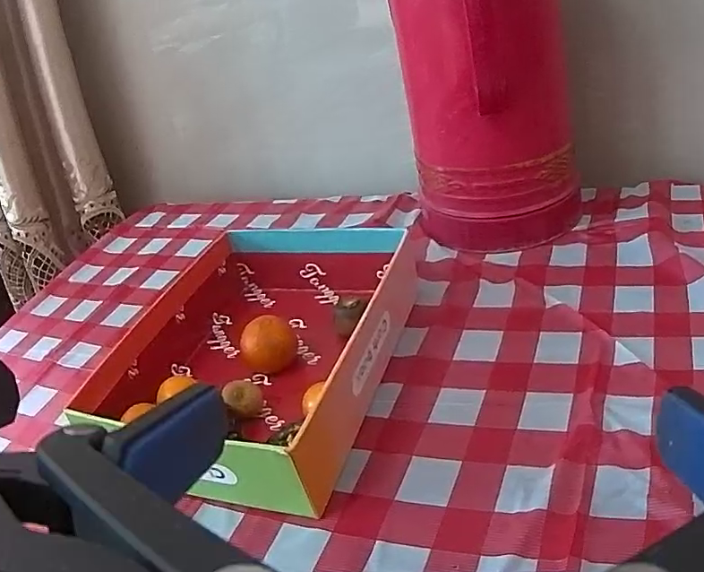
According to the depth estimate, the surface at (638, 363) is 39.0 centimeters from the camera.
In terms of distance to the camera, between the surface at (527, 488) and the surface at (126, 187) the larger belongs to the surface at (126, 187).
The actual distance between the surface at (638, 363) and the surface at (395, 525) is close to 18.4 centimeters.
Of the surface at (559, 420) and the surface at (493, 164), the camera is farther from the surface at (493, 164).
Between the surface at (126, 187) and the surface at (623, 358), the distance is 70.2 centimeters.
